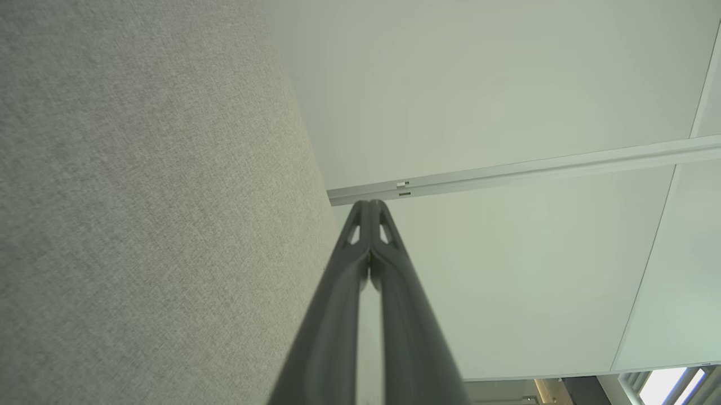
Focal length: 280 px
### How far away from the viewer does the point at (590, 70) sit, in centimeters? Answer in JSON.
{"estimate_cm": 62}

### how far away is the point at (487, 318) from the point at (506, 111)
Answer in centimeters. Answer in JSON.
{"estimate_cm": 75}

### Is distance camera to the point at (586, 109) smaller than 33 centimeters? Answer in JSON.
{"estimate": false}

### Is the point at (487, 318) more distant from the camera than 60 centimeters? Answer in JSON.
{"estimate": true}

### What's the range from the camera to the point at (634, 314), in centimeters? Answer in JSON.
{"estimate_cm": 95}

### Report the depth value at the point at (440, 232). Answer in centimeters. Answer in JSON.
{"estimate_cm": 86}

